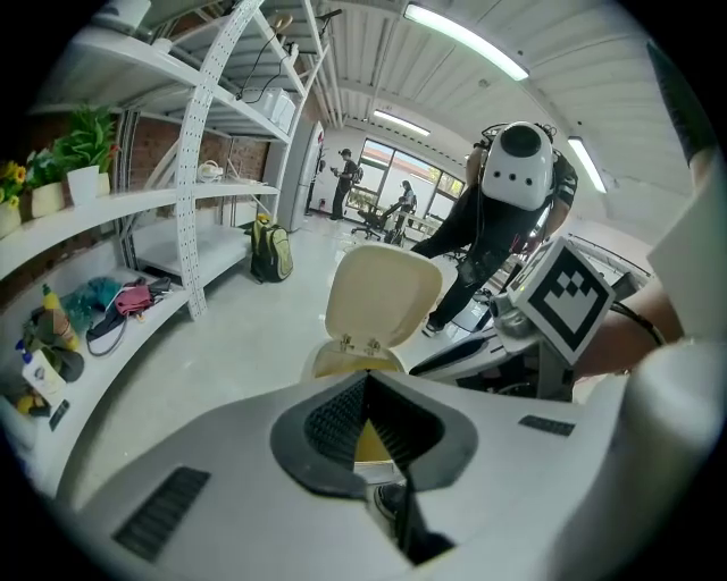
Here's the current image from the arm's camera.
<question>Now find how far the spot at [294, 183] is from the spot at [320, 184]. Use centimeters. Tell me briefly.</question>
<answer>244 centimeters or so.</answer>
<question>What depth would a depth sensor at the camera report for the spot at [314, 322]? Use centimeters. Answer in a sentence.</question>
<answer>It's roughly 94 centimeters from the lens.</answer>
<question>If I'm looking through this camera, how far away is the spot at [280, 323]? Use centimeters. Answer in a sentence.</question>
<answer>I'd estimate 85 centimeters.</answer>
